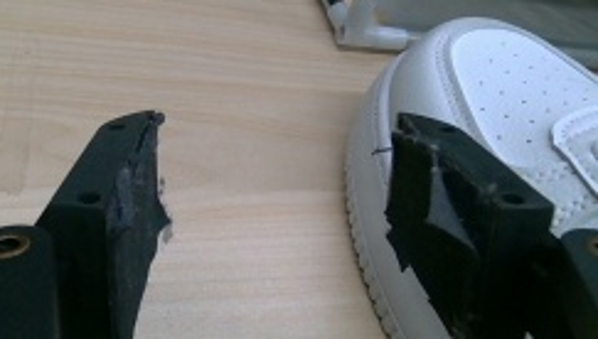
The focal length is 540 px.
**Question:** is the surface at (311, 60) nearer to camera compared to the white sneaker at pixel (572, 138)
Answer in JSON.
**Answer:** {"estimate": false}

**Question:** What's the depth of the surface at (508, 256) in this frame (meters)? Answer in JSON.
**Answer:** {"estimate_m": 0.079}

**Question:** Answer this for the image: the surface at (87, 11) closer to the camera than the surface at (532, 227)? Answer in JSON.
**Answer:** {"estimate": false}

